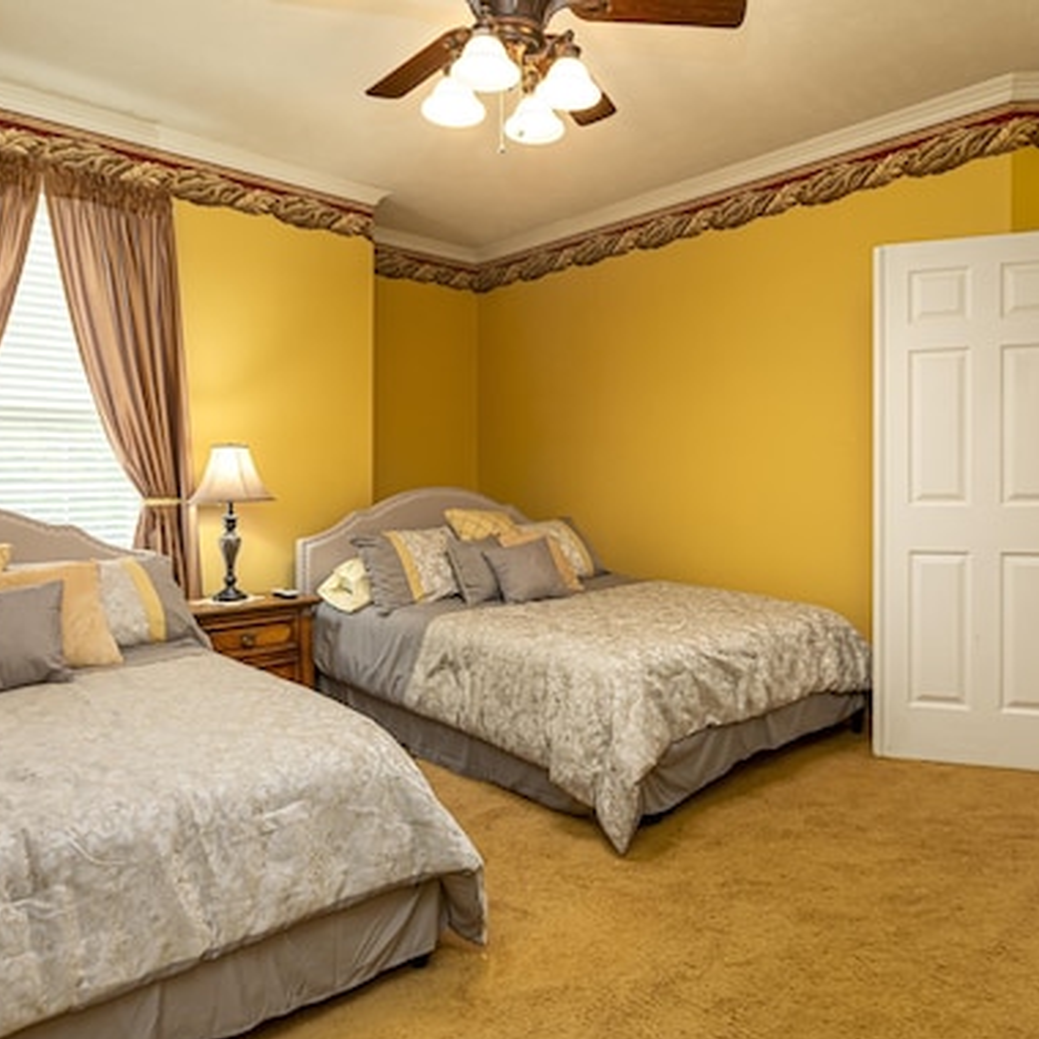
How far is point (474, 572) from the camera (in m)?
4.258
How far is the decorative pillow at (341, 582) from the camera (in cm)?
427.0
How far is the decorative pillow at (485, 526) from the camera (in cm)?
476.6
